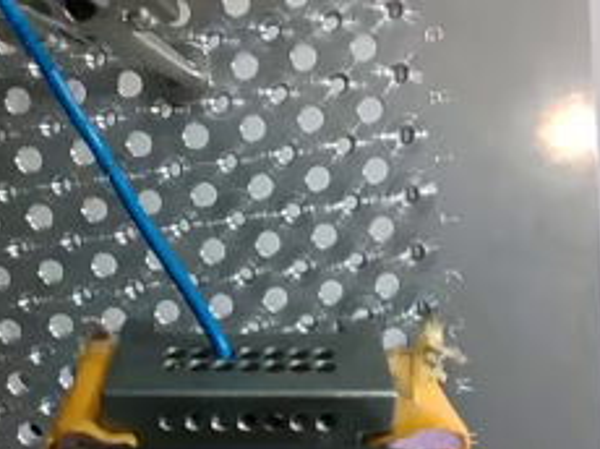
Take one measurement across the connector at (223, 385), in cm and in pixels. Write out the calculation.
Actual size ~ 4.2 cm
Edges: (105, 385), (392, 385)
Apparent size = 392 - 105 = 287 px
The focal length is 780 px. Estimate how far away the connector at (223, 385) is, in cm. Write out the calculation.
Distance from the camera = focal length * actual size / apparent size = 780 * 4.2 / 287 = 11.4 cm
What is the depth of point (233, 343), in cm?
12.3
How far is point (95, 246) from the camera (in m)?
0.28
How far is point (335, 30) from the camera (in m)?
0.26
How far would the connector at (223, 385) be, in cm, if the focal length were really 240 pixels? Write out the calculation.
Distance from the camera = focal length * actual size / apparent size = 240 * 4.2 / 287 = 3.5 cm
